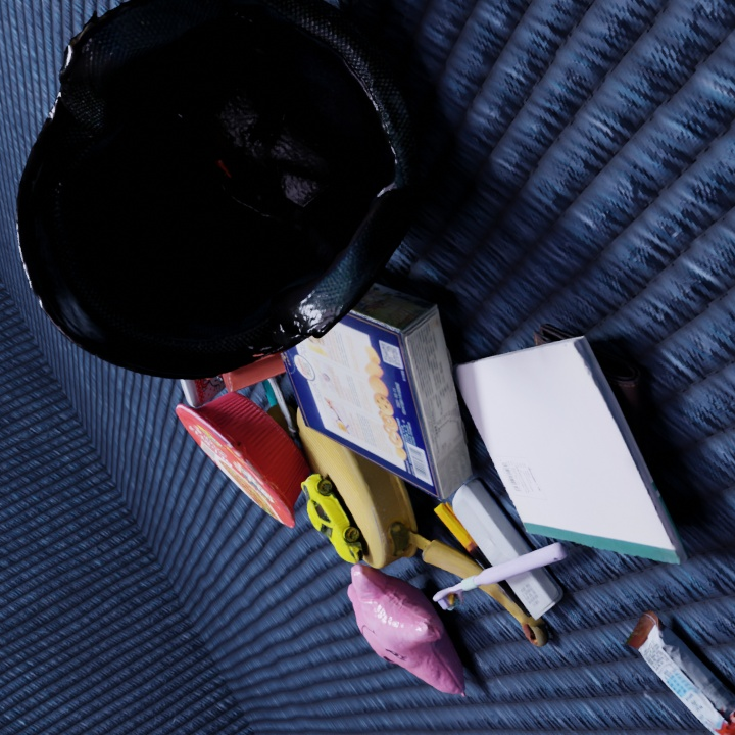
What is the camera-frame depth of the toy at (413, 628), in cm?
101.2
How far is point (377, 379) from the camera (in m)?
0.77
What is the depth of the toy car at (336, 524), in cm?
97.8
